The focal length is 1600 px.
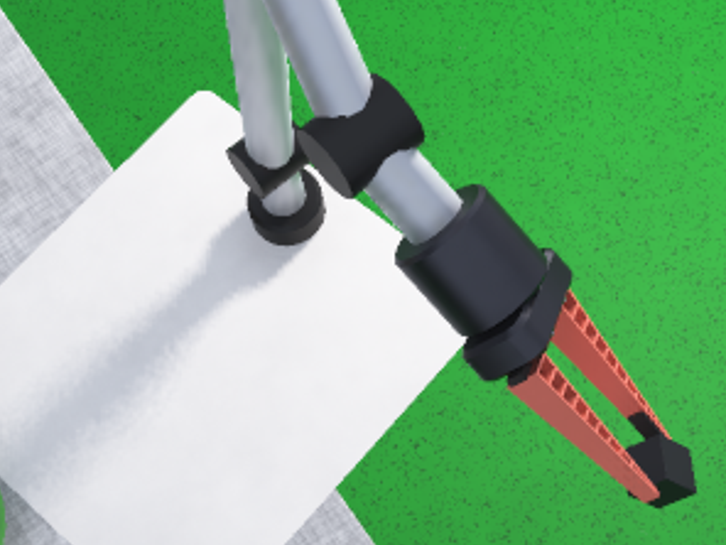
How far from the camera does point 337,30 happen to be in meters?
0.916

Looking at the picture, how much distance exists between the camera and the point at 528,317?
3.088 feet

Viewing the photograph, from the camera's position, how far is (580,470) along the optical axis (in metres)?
2.133

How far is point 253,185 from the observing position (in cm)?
134.3

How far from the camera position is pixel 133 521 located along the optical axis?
1346mm

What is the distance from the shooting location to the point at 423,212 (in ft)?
3.087

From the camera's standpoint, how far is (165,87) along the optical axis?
2445 millimetres

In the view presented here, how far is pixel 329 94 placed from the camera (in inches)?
36.22
